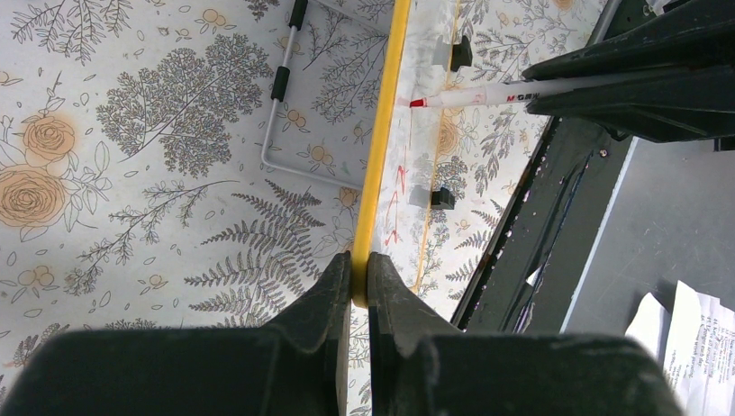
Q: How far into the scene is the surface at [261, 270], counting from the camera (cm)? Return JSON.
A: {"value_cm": 30.4}
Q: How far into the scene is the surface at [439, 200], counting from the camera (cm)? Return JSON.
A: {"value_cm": 34.7}
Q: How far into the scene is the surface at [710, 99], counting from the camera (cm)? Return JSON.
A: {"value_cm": 14.1}
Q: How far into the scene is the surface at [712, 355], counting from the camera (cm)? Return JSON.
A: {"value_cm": 54.5}
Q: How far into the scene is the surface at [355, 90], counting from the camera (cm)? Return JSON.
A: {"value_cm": 34.5}
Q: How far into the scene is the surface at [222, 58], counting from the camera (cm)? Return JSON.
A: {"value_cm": 30.0}
